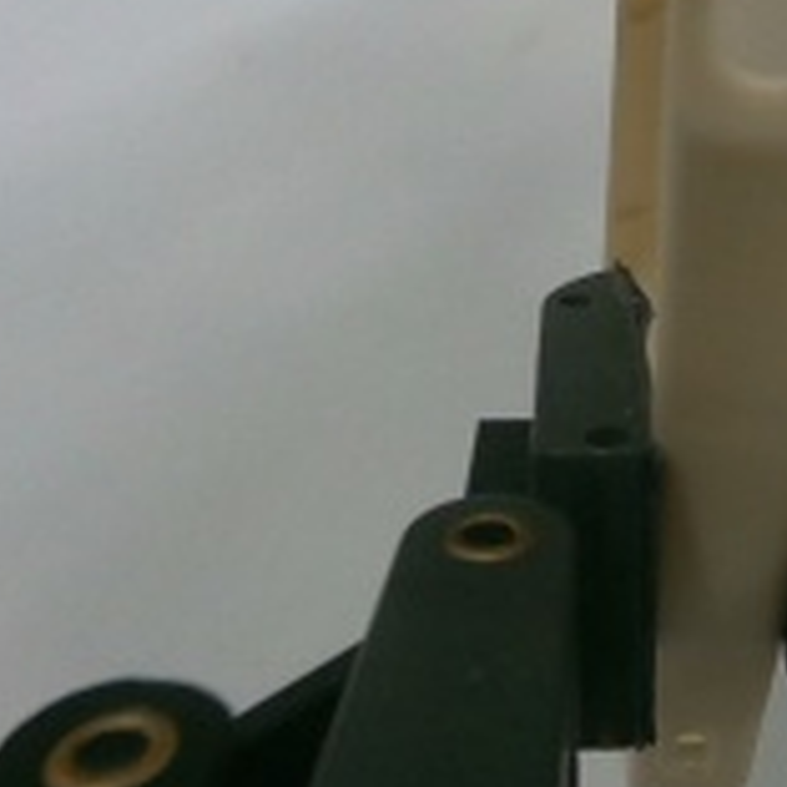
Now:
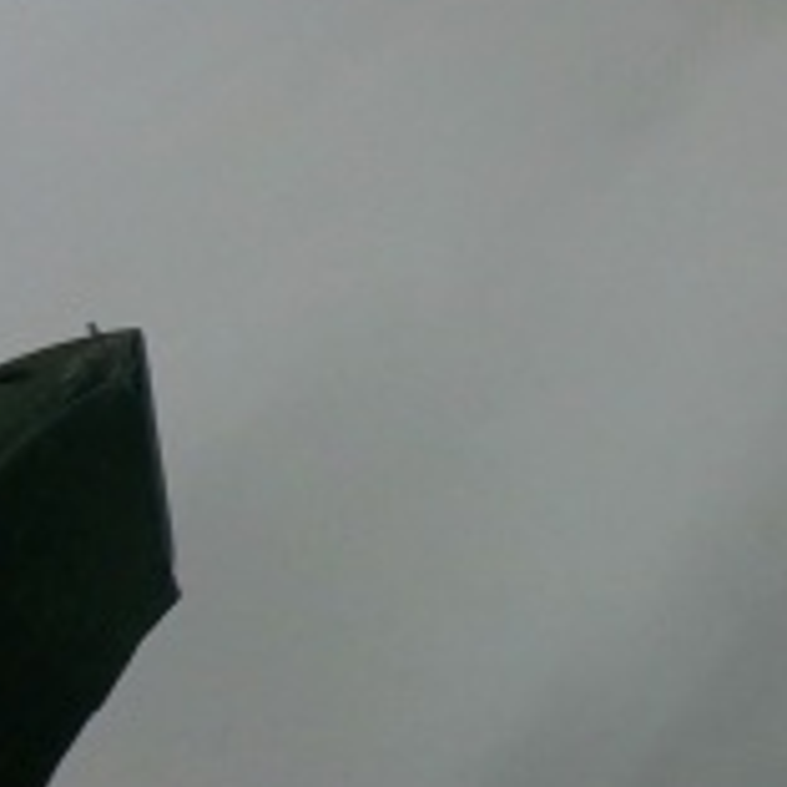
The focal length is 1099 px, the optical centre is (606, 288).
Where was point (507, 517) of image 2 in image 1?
out of view
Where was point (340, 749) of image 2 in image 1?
out of view
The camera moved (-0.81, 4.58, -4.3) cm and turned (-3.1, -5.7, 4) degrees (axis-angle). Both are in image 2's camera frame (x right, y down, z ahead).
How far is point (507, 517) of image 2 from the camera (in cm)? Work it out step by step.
Same point in image 1: out of view, so can't triangulate
Estimated depth: about 19.6 cm
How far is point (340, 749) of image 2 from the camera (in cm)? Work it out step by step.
Same point in image 1: out of view, so can't triangulate
Estimated depth: about 17.3 cm
